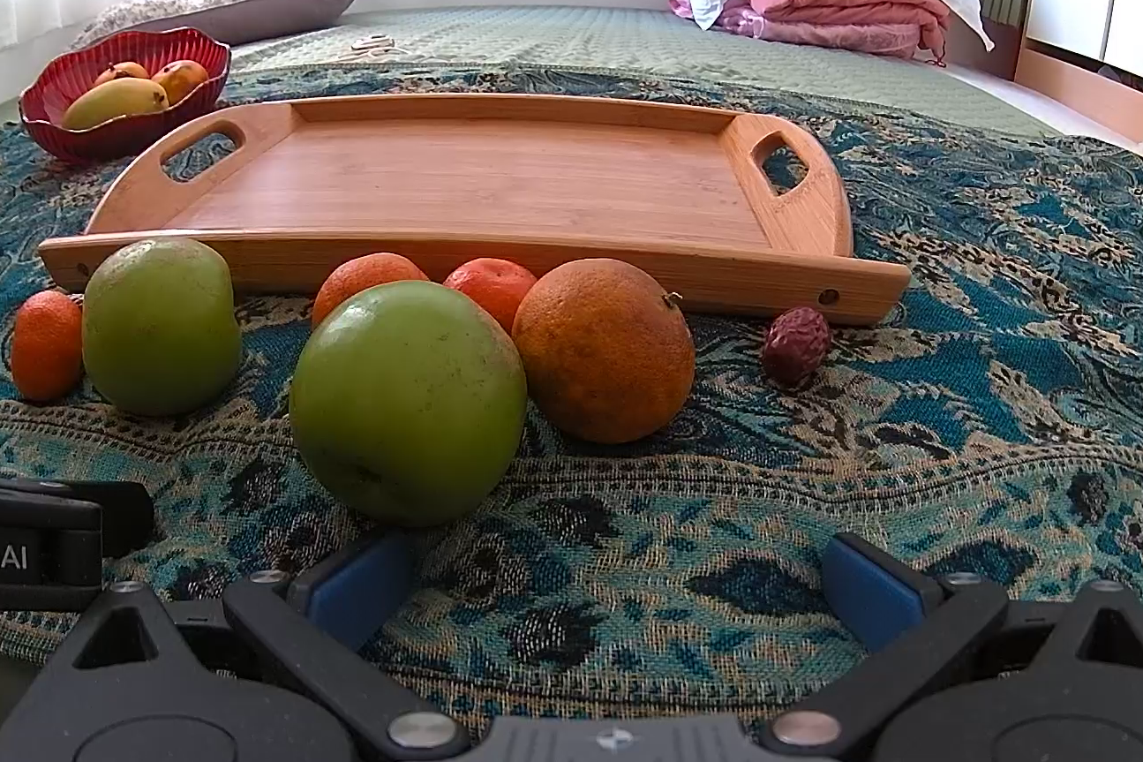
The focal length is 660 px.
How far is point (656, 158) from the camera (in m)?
0.370
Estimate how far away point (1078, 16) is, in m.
1.073
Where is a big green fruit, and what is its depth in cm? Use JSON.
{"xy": [406, 387], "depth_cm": 11.6}
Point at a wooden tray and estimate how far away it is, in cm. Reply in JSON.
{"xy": [440, 179], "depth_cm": 32.2}
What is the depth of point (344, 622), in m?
0.095
